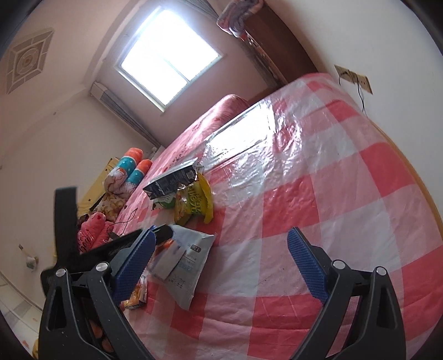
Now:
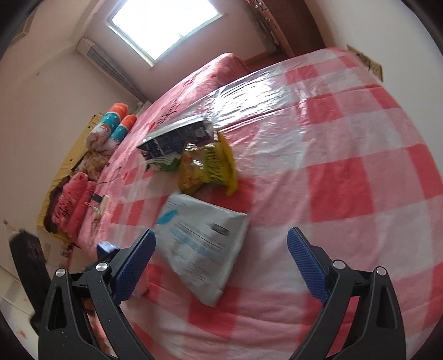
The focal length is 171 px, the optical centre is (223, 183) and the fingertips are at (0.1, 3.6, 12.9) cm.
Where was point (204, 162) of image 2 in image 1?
[187, 198]
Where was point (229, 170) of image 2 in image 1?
[206, 202]
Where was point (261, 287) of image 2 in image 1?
[222, 292]
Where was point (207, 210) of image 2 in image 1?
[189, 234]
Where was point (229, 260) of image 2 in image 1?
[200, 271]
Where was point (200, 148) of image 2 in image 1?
[186, 187]
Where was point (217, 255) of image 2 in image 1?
[192, 268]
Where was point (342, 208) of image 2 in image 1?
[289, 222]
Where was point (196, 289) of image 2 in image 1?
[177, 296]
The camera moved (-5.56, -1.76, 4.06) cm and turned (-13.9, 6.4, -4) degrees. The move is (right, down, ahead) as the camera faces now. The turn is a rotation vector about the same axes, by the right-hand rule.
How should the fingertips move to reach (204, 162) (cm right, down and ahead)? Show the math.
Same point in image 1: (187, 198)
Lens distortion: small
Corrected for the turn = (187, 198) rotated by (13.9, -6.4, 4) degrees = (166, 153)
Parallax in x = 166 − 204 = -38 px
Pixels from centre = 166 − 223 = -57 px
Depth = (focal length × move right − pixels from centre × move ahead) ÷ parallax = (171 × (-5.56) − (-57) × 4.06) ÷ (-38) = (-950.76 − (-231.42)) ÷ (-38) = -719.34 ÷ (-38) = 18.9 cm
Right of the camera = (x − centre x) × depth ÷ focal length = (204 − 223) × 18.9 ÷ 171 = -2.1 cm
Down from the camera = (y − centre y) × depth ÷ focal length = (162 − 183) × 18.9 ÷ 171 = -2.3 cm
Offset = (right, down, depth) − fingertips = (-2.1, -2.3, 18.9) − (0.1, 3.6, 12.9) = (-2.2, -5.9, 6.0) cm
Would closing now pinch that exact spot? no
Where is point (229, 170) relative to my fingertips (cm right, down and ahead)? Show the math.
Same point in image 1: (206, 202)
Lens distortion: small
Corrected for the turn = (206, 202) rotated by (13.9, -6.4, 4) degrees = (186, 158)
Parallax in x = 186 − 229 = -43 px
Pixels from centre = 186 − 223 = -37 px
Depth = (focal length × move right − pixels from centre × move ahead) ÷ parallax = (171 × (-5.56) − (-37) × 4.06) ÷ (-43) = (-950.76 − (-150.22)) ÷ (-43) = -800.54 ÷ (-43) = 18.6 cm
Right of the camera = (x − centre x) × depth ÷ focal length = (229 − 223) × 18.6 ÷ 171 = 0.7 cm
Down from the camera = (y − centre y) × depth ÷ focal length = (170 − 183) × 18.6 ÷ 171 = -1.4 cm
Offset = (right, down, depth) − fingertips = (0.7, -1.4, 18.6) − (0.1, 3.6, 12.9) = (0.6, -5.0, 5.7) cm
Would closing now pinch that exact spot? no
